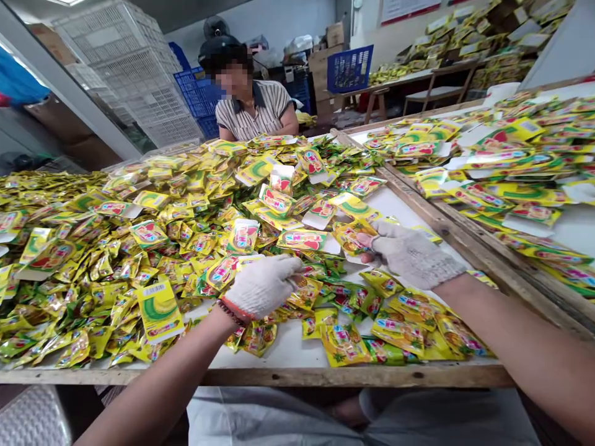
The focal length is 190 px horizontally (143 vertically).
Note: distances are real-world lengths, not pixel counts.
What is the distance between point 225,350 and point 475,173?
27.60 inches

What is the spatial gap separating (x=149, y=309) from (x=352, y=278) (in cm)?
37.2

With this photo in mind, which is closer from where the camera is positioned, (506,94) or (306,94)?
(506,94)

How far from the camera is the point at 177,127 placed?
181.1 cm

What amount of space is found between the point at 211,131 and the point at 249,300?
2.160 metres

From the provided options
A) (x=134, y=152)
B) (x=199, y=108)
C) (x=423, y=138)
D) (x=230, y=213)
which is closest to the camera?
(x=230, y=213)

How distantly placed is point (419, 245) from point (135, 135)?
3.453 metres

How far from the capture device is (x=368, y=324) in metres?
0.307

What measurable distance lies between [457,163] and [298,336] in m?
0.603

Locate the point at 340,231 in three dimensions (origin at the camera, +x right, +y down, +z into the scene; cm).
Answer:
(6.2, 1.8, 30.8)

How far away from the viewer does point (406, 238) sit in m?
0.275

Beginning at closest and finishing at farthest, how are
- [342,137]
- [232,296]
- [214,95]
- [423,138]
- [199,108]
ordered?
1. [232,296]
2. [423,138]
3. [342,137]
4. [214,95]
5. [199,108]

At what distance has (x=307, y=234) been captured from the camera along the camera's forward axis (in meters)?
0.400

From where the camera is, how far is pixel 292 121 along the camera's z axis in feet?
3.364

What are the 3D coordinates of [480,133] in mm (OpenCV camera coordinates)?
(443, -292, 558)

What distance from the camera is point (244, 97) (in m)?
0.920

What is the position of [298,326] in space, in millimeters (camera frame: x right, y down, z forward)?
(-2, 224, 317)

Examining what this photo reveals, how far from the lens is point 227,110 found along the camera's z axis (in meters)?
0.989

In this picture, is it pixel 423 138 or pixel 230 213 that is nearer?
pixel 230 213

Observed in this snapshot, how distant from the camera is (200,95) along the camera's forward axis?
1.539 m

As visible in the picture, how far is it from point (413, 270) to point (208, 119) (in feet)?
7.340

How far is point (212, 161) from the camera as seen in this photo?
0.488m

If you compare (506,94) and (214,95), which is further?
(214,95)
